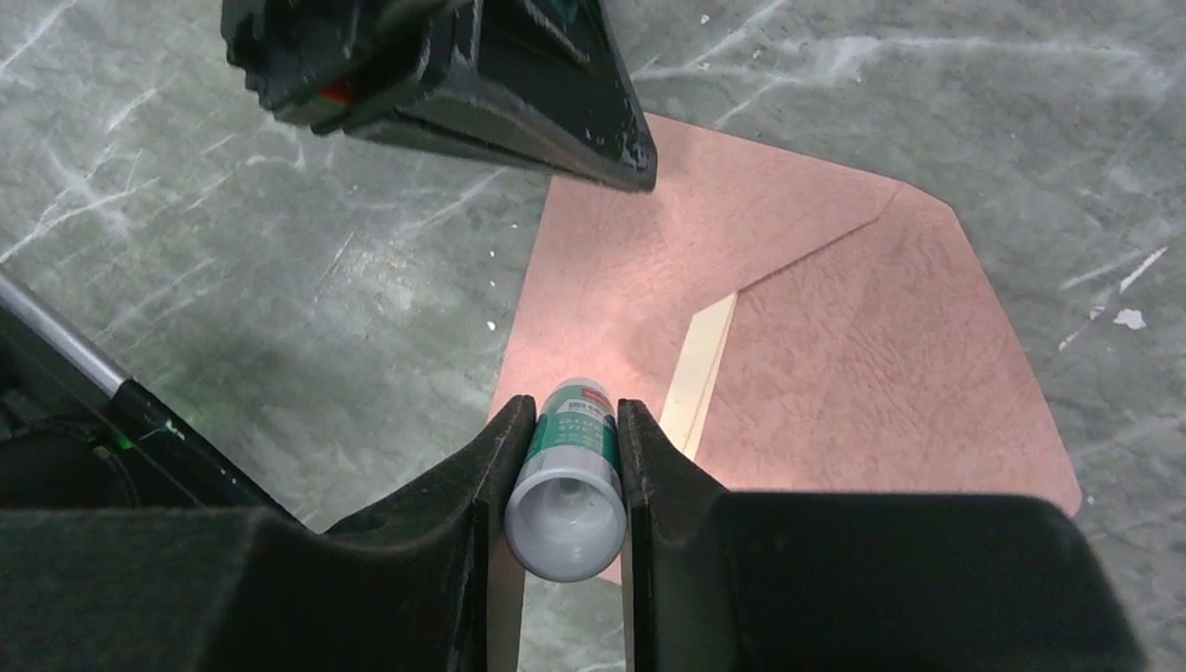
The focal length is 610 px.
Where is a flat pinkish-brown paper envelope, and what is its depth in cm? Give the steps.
Position in the image: (839, 364)
Opposite edges: (531, 257), (1042, 396)
Apparent span = √((1042 - 531)² + (396 - 257)²) = 530 px
Actual span ≈ 17.3 cm
Distance from the camera = focal length · actual span / apparent span = 610 · 17.3 / 530 = 19.9 cm
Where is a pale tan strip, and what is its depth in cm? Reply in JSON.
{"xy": [699, 367], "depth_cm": 21.1}
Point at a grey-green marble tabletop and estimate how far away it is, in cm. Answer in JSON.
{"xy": [252, 280], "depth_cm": 23.5}
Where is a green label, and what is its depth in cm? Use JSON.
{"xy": [572, 427], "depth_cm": 12.0}
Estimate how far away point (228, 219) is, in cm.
23.3
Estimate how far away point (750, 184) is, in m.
0.200
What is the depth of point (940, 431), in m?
0.202
